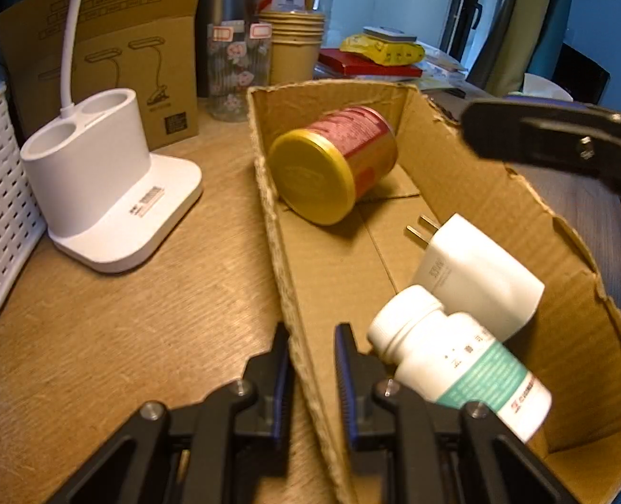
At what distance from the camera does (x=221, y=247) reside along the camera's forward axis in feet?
0.527

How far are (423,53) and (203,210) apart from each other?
47.8 cm

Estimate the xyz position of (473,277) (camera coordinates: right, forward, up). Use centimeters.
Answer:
(6.8, 10.7, -1.0)

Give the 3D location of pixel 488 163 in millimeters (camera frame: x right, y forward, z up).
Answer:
(100, 136, 50)

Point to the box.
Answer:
(274, 219)

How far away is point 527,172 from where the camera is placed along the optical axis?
0.292 meters

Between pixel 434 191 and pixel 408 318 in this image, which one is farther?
pixel 434 191

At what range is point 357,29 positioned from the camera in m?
1.896

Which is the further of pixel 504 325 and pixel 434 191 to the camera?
pixel 434 191

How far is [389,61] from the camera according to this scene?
37.1cm

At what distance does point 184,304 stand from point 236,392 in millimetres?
76

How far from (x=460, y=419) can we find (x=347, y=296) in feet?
0.296

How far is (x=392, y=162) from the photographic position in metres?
0.172

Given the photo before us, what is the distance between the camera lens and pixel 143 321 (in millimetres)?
125

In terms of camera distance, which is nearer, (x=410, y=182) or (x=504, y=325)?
(x=504, y=325)

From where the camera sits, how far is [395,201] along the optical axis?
198 mm

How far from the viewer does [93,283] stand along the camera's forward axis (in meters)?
0.133

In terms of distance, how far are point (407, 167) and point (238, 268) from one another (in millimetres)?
151
